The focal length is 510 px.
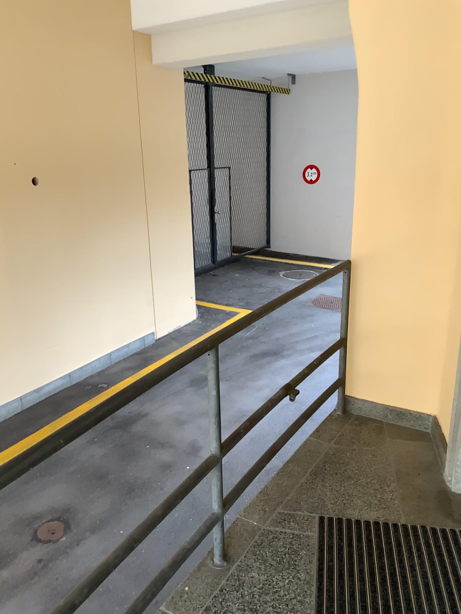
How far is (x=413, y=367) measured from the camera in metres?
2.86

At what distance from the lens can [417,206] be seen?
2617 millimetres

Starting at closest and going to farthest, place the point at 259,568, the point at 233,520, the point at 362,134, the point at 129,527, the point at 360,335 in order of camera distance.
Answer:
the point at 259,568, the point at 233,520, the point at 362,134, the point at 360,335, the point at 129,527

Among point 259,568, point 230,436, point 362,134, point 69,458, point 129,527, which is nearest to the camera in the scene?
point 230,436

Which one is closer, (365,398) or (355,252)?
(355,252)

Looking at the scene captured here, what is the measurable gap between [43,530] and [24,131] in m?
3.38

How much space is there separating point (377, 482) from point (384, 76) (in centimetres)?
198

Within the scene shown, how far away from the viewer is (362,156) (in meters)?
2.70

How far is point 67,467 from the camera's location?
410cm

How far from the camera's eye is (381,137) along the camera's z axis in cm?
262

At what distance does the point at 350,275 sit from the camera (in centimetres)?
284

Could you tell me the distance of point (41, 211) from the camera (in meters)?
4.91

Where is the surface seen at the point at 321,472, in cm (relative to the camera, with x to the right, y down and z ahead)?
(45, 85, 251)

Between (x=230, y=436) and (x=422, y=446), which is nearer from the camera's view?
(x=230, y=436)

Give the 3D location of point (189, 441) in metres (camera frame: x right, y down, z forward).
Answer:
(-0.35, 1.23, 4.44)

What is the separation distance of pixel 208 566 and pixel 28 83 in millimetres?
4342

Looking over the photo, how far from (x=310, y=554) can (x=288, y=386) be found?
72 cm

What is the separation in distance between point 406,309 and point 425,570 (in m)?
1.32

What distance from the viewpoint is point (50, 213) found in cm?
498

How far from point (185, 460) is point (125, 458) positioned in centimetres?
49

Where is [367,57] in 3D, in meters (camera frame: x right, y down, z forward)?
(0.69, -1.21, 2.55)

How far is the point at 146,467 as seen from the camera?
4043 millimetres
